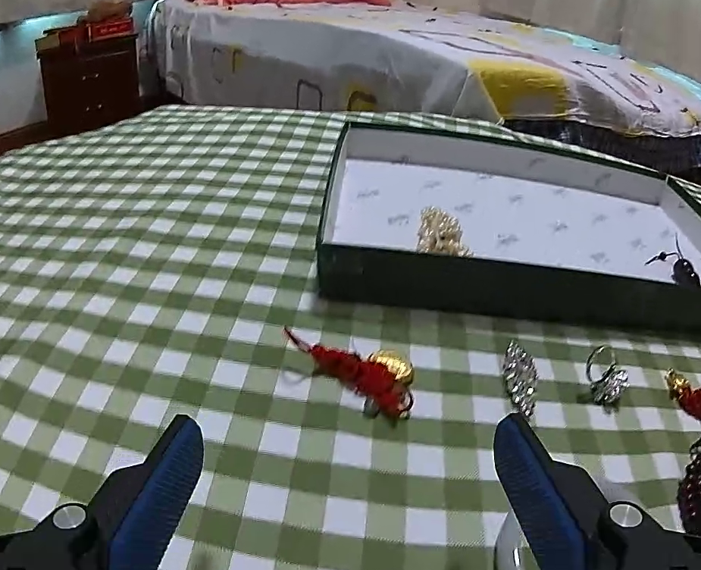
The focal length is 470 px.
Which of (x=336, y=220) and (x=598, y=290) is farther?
(x=336, y=220)

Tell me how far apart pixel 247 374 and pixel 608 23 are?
6.634 ft

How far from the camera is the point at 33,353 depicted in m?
0.193

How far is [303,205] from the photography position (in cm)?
33.0

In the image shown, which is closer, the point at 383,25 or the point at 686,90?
the point at 383,25

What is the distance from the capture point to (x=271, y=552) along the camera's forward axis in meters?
0.135

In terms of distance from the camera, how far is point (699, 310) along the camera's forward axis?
228 mm

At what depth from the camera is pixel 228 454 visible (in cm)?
16.6

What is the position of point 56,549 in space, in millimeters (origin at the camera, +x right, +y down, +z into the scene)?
(-50, 45, 58)

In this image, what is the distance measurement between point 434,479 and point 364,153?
303mm

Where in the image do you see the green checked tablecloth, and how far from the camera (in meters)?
(47, 268), 0.252 meters

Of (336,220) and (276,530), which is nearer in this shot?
(276,530)

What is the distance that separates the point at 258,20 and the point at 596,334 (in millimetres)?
1124

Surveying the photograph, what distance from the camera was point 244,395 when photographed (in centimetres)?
19.0

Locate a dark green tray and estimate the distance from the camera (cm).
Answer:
[539, 287], 22.7 cm

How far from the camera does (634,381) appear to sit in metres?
0.207

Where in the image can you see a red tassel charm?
[365, 374]

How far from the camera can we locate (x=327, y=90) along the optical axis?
0.834m

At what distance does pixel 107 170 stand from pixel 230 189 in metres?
0.135

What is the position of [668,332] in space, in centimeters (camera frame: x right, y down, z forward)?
(19.9, 2.8, 24.2)
